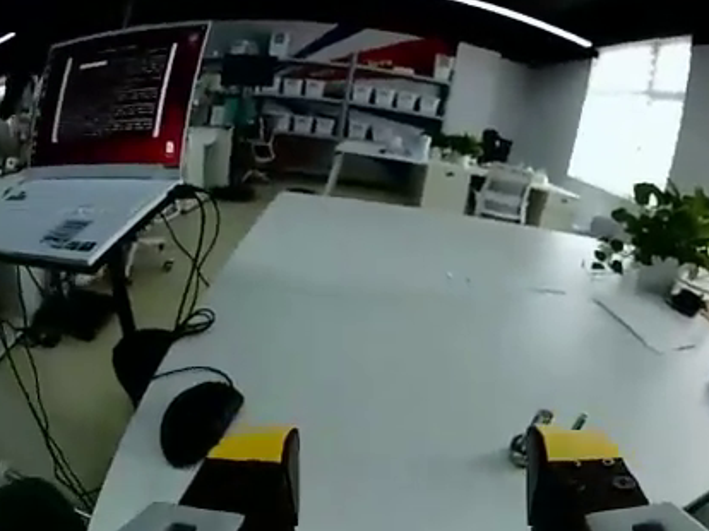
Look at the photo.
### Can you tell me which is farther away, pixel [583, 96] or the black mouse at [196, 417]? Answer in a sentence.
Pixel [583, 96] is further away.

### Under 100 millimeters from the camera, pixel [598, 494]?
yes

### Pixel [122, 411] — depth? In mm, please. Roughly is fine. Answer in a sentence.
Its depth is about 1183 millimeters.

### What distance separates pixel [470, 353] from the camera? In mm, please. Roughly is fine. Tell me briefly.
499 millimeters, roughly.

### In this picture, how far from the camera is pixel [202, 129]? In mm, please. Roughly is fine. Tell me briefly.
Depth: 3585 millimeters.

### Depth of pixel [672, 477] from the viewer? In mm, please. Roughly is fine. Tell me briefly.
253 millimeters.

